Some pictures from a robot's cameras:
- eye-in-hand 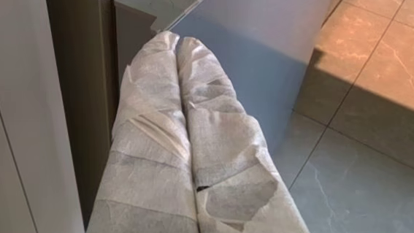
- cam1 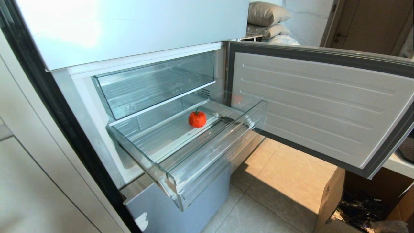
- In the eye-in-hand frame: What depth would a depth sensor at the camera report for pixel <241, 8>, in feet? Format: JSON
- {"estimate_ft": 1.5}
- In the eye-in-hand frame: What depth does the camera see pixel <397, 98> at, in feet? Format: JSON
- {"estimate_ft": 4.6}
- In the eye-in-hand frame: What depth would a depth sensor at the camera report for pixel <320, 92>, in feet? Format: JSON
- {"estimate_ft": 4.6}
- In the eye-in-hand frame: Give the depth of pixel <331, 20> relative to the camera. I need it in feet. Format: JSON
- {"estimate_ft": 5.3}
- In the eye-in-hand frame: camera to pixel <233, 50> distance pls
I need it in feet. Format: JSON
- {"estimate_ft": 1.7}
